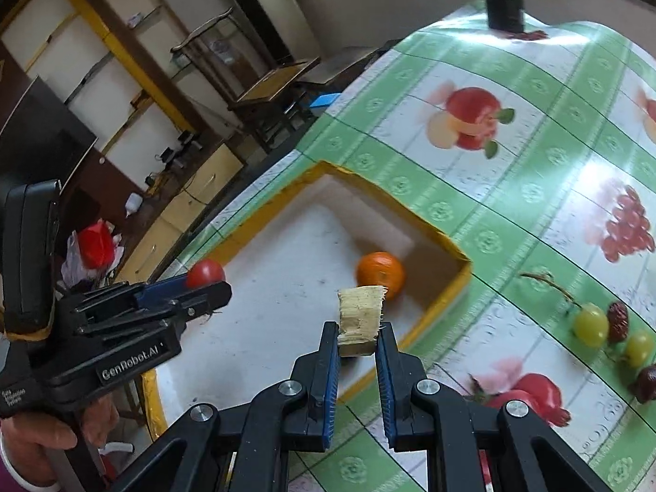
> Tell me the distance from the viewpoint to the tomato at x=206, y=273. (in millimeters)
188mm.
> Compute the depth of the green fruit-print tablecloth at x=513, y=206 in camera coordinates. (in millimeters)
218mm.
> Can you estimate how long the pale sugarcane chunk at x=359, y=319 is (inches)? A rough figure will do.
1in.
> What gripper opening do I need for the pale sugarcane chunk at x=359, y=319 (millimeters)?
17mm.
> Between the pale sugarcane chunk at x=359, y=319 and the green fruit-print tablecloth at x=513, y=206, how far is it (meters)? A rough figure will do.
0.18m.
